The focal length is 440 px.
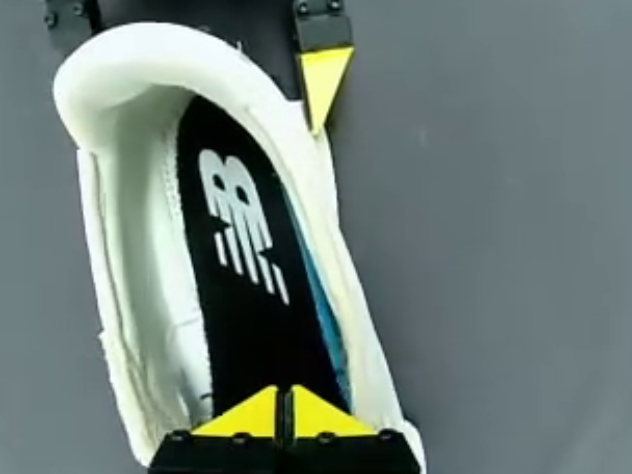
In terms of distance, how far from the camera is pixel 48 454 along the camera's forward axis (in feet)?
0.698

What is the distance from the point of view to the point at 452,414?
20.8 cm

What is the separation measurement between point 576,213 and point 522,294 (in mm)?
52

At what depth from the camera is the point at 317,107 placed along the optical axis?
16.9 centimetres

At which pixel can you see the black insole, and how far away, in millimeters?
[244,229], 151 millimeters

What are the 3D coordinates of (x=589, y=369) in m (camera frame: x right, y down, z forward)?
(0.157, 0.075, 0.206)

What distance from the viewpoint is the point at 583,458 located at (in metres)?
0.210

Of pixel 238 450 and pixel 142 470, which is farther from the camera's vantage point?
pixel 142 470

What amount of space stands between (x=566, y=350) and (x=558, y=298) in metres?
0.031

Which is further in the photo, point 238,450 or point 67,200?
point 67,200

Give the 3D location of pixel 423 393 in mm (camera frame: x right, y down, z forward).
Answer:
(55, 79, 207)

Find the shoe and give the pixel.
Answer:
[136,281]

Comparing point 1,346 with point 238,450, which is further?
point 1,346

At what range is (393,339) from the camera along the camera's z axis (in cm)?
20.6

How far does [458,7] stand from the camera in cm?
19.5

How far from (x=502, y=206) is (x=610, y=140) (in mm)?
81

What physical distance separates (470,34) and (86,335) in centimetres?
25.5

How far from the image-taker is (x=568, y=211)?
0.201m

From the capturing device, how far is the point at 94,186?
114 millimetres
